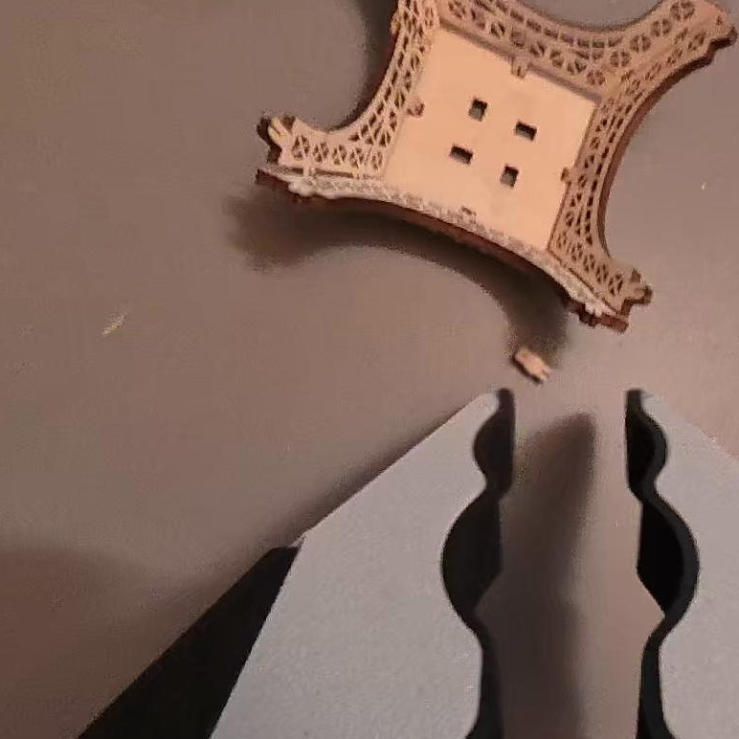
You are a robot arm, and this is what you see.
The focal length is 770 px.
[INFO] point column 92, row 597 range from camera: 6.3 inches
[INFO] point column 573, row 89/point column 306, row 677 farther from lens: point column 573, row 89
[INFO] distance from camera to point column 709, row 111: 6.9 inches
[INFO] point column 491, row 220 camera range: 6.6 inches
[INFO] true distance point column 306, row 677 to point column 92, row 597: 3.7 inches
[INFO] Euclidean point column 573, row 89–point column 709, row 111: 1.3 inches
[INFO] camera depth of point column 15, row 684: 6.2 inches
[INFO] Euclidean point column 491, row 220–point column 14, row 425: 3.9 inches
